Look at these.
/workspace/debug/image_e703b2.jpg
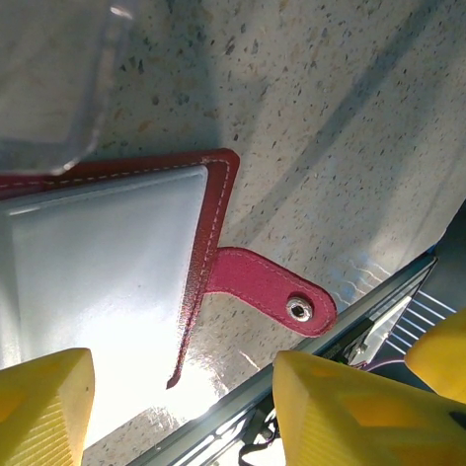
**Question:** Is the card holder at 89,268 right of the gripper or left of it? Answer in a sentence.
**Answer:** The side of the gripper that the card holder at 89,268 is on is the left.

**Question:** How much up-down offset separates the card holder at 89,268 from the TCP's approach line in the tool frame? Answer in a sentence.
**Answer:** Measured in the wrist cam image, the card holder at 89,268's vertical distance from the end effector's aim line is 2.3cm up.

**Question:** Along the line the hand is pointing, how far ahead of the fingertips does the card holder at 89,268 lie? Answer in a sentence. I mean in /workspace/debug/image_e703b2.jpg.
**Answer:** Measured along the approach axis, the fingertips are short of the card holder at 89,268 by 0.9cm.

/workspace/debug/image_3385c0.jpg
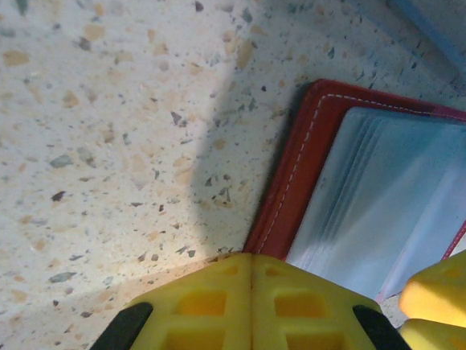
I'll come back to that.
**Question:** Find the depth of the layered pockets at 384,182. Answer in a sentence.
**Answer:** In camera coordinates, the layered pockets at 384,182 has a depth of 9.9cm.

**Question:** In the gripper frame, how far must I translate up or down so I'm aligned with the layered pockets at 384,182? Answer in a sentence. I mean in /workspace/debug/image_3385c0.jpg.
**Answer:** In the gripper's frame, the layered pockets at 384,182 sits relative to its pointing line, up or down, at 2.0cm up.

